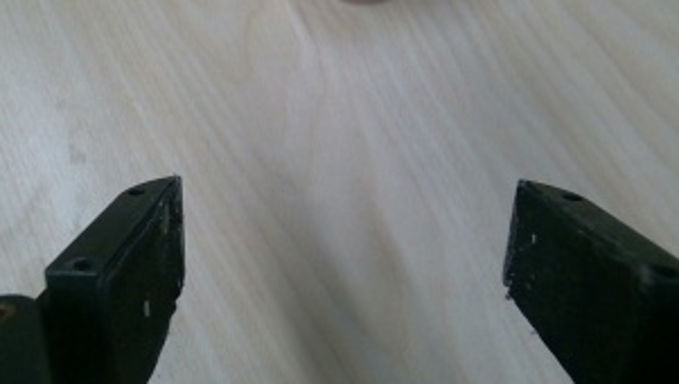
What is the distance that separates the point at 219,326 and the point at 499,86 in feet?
0.374

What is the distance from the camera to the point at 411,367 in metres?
0.145

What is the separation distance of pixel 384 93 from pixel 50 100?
106 mm

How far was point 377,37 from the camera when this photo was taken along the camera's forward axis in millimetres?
159

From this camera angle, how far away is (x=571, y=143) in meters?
0.160

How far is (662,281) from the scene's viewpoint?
0.216ft

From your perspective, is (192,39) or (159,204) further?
(192,39)

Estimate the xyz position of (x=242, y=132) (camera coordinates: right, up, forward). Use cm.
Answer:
(-3.0, 1.9, 15.1)

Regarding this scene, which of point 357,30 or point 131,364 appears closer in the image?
point 131,364

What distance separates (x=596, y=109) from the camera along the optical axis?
162 millimetres

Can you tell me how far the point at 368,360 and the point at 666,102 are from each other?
0.411 ft

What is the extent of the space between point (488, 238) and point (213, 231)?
8.3cm

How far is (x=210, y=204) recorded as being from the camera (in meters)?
0.147

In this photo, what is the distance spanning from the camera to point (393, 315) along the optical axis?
0.147 m

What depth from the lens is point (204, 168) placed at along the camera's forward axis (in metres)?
0.148

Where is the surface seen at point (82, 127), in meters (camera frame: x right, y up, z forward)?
(-0.081, 0.020, 0.146)

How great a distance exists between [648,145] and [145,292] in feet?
0.514

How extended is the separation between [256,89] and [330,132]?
27 mm

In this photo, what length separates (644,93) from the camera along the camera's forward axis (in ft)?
0.541

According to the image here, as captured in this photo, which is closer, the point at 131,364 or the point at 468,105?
the point at 131,364

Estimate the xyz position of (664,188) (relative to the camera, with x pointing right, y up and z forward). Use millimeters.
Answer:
(100, 1, 160)
